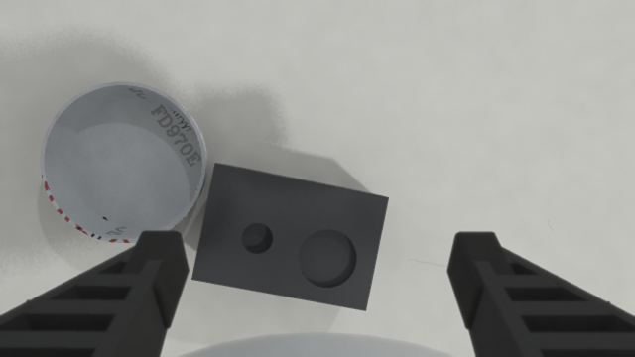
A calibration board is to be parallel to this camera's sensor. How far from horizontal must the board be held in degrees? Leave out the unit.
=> 4
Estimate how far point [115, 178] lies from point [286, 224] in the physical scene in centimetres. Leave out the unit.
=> 9
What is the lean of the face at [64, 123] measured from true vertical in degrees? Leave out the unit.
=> 8
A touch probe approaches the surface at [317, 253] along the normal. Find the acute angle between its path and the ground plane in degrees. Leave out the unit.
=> 90
